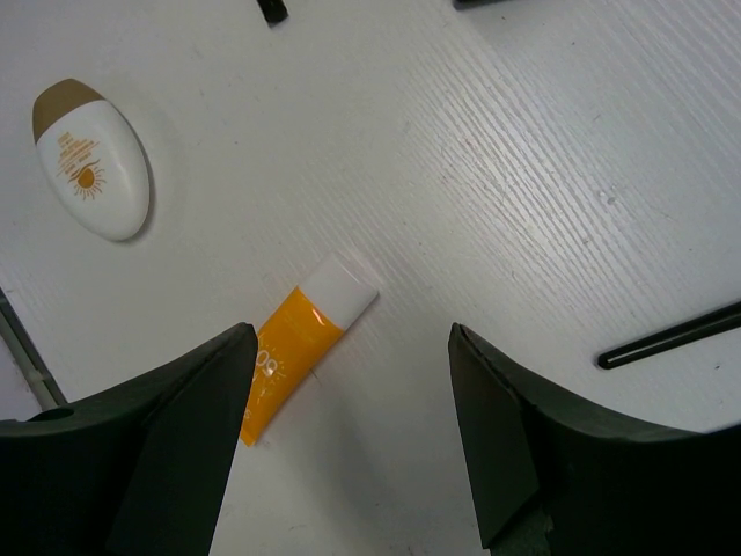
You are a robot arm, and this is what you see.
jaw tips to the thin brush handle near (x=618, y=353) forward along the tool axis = 2.7 centimeters
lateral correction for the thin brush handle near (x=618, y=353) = Right by 12.2 centimeters
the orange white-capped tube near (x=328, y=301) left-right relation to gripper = Left
